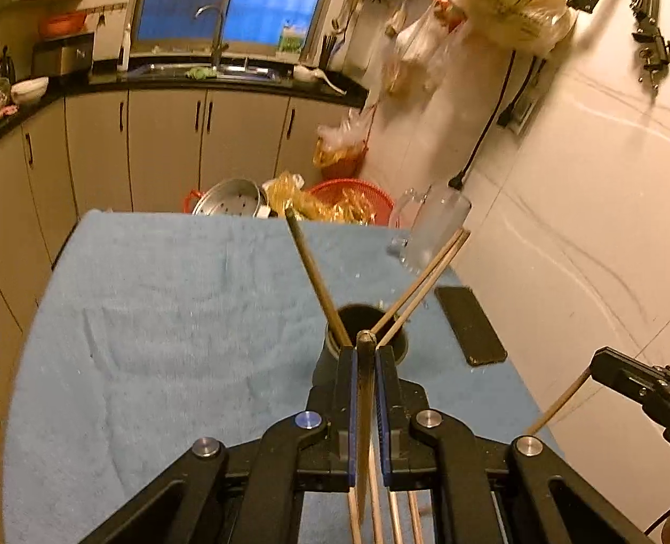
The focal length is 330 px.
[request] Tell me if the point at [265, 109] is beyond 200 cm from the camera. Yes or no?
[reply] no
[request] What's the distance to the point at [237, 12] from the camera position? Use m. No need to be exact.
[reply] 1.38 m
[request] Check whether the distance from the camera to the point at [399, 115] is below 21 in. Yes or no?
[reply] no
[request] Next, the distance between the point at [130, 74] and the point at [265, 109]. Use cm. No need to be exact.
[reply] 72 cm
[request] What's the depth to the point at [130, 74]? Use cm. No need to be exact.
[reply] 110 cm
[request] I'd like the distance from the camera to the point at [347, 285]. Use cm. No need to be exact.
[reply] 50 cm
